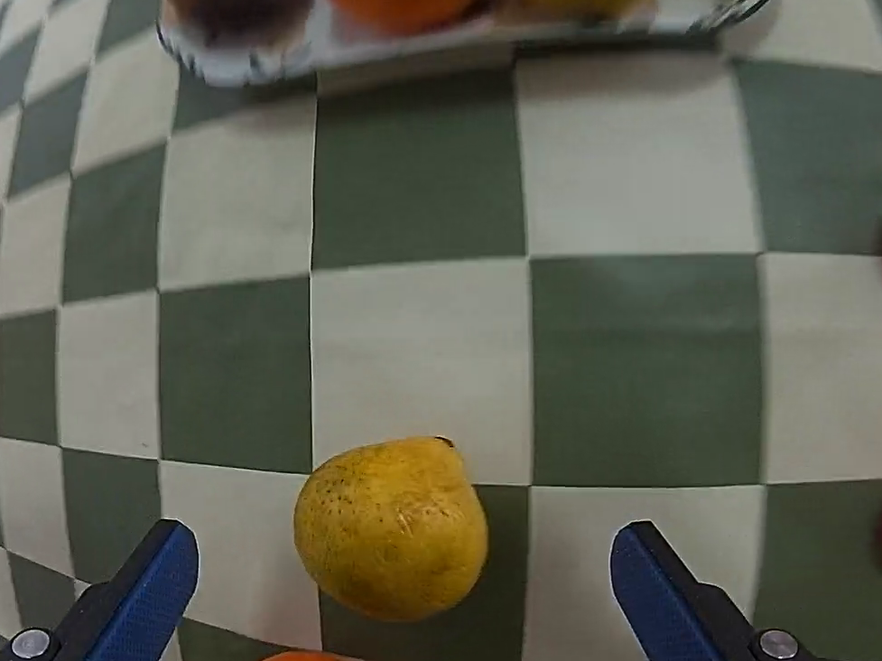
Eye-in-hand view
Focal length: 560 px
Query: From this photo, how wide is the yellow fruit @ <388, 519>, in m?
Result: About 0.05 m.
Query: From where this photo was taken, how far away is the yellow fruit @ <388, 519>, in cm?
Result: About 14 cm.
